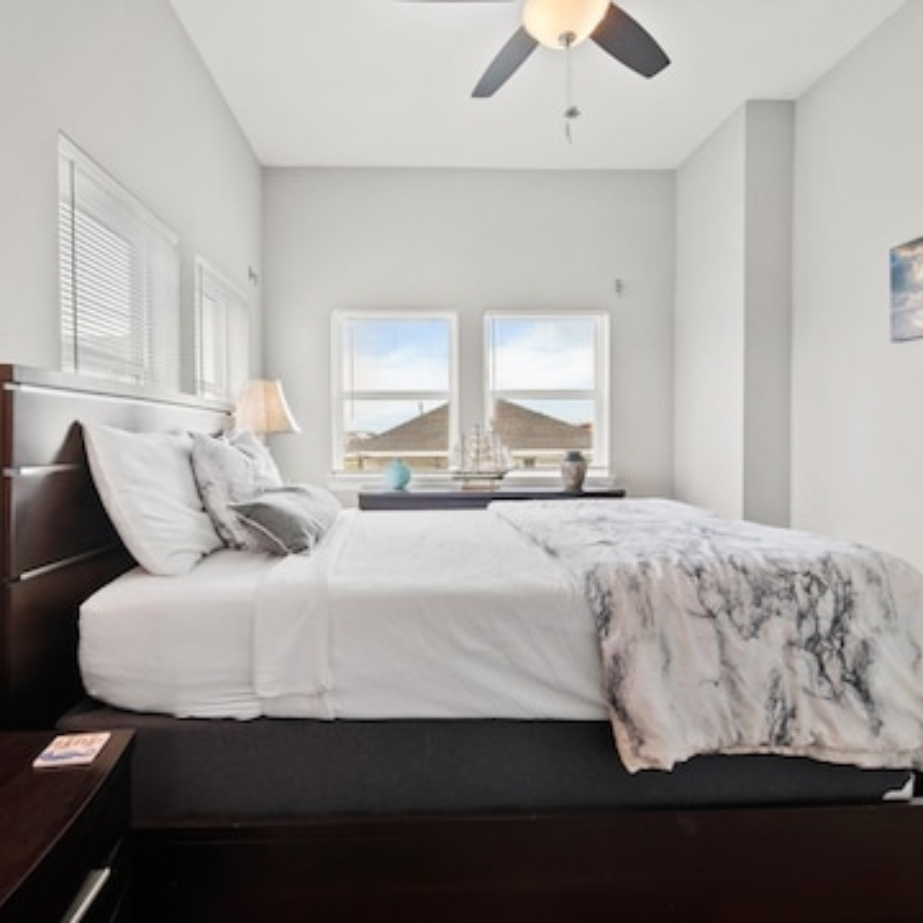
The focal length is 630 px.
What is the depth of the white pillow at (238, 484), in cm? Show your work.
Edges: (235, 438), (235, 548)
Real size ~ 33.6 cm
Size in the image = 548 - 438 = 110 px
Depth = focal length * real size / size in the image = 630 * 33.6 / 110 = 192.4 cm
